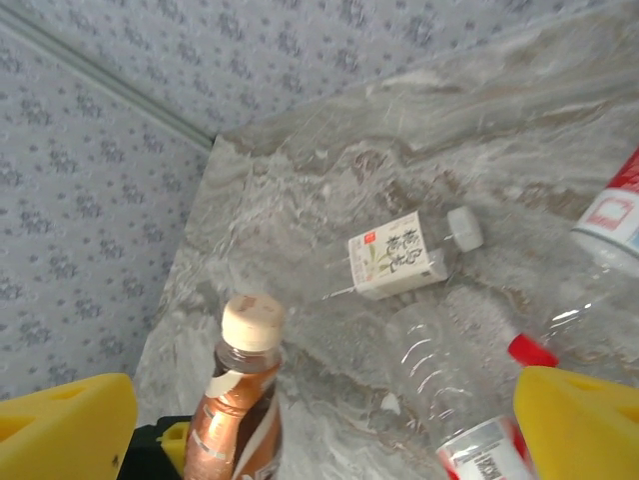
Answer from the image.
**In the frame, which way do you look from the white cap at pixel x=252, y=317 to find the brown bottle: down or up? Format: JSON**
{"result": "down"}

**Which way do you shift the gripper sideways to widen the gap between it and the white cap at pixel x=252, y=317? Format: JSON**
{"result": "right"}

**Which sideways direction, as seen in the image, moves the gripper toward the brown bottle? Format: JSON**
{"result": "left"}

